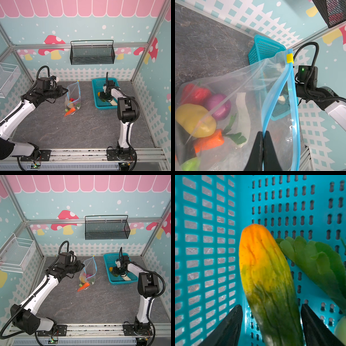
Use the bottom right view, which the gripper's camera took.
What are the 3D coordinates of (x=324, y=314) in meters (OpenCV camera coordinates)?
(0.073, 0.058, 0.103)

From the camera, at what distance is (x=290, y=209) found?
107 mm

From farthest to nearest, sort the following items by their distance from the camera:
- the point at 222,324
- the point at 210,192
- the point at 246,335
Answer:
the point at 246,335 > the point at 210,192 > the point at 222,324

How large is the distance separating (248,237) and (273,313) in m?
0.065

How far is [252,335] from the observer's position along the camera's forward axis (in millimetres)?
153

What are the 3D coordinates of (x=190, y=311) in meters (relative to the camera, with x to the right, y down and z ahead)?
(-0.062, 0.042, 0.096)

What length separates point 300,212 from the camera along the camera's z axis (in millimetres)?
103

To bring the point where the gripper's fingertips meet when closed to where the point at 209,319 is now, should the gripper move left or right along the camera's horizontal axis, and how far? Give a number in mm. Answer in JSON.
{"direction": "left", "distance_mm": 64}

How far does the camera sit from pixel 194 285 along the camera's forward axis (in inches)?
3.78

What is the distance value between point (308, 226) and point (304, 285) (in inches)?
2.56

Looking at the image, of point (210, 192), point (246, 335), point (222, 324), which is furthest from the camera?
point (246, 335)

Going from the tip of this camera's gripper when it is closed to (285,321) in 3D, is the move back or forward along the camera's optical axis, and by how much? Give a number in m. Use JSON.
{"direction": "back", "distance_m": 0.018}

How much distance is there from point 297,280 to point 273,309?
0.049 m

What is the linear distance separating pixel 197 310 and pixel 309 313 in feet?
0.335

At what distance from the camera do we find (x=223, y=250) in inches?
4.55

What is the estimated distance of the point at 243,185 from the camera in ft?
0.405

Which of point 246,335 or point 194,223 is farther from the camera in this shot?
point 246,335

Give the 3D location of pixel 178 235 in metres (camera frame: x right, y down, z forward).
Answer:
(-0.064, -0.018, 0.083)

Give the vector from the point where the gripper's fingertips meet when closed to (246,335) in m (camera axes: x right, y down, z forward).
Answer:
(-0.031, 0.060, 0.058)

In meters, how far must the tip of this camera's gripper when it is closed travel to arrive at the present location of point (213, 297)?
0.064

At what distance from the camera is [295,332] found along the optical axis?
77mm

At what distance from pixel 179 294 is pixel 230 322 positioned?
4.8 centimetres

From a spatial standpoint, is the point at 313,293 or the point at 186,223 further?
the point at 313,293

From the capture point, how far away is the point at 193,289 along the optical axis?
0.095 meters

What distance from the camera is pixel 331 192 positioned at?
89mm

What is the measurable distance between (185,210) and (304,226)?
0.369ft

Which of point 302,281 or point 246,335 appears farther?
point 246,335
